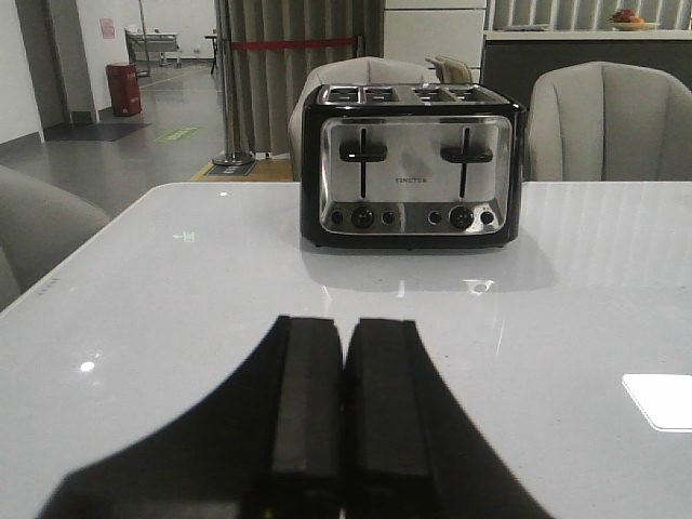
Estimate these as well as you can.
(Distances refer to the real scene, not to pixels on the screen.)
**Question:** Distance between pixel (495,446) and pixel (468,399) please
Tell me briefly.
**Answer:** Just about 0.046 meters.

**Question:** Report the point-to-point distance between pixel (114,290) and pixel (1,216). Tell me briefly.
**Answer:** Approximately 0.230 meters.

**Question:** Say which is more distant from the camera: pixel (468,399) or pixel (385,408). Tell me briefly.
**Answer:** Pixel (468,399).

**Question:** What's the camera's distance to pixel (495,446)? Tell me briefly.
**Answer:** I'd estimate 0.352 meters.

**Question:** Pixel (581,279) is how far from pixel (559,465)? Tell me briefly.
**Answer:** About 0.286 meters, straight-line.

**Question:** Where along the depth axis is pixel (581,279), counting from the camera? Tell me briefly.
**Answer:** Looks like 0.577 meters.

**Question:** Work out how far pixel (114,290) is from the camera's viewpoint. Tell me briefly.
**Answer:** Depth: 0.558 meters.

**Question:** What depth would a depth sensor at the camera report for pixel (1,216)? Tell me briefly.
**Answer:** Looks like 0.666 meters.

